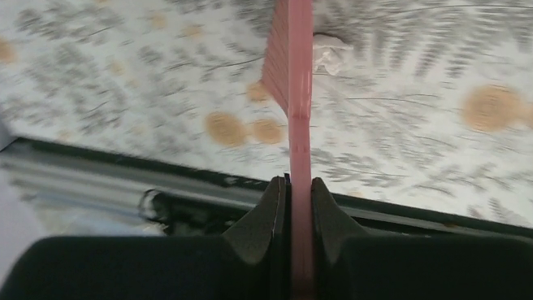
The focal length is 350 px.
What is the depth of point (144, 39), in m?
0.277
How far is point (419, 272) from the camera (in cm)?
3.2
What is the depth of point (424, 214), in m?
0.330
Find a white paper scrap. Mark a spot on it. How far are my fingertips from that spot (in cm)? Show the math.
Where the fingertips would meet: pixel (301, 179), depth ≈ 14.9 cm
White paper scrap: pixel (327, 58), depth ≈ 25.3 cm
Ahead = object depth − fingertip depth = 25.3 − 14.9 = 10.4 cm
Right of the fingertips ≈ 1.8 cm
Down from the fingertips ≈ -7.4 cm
Total distance = √(ahead² + right² + down²) = √(10.4² + 1.8² + (-7.4)²) = 12.9 cm
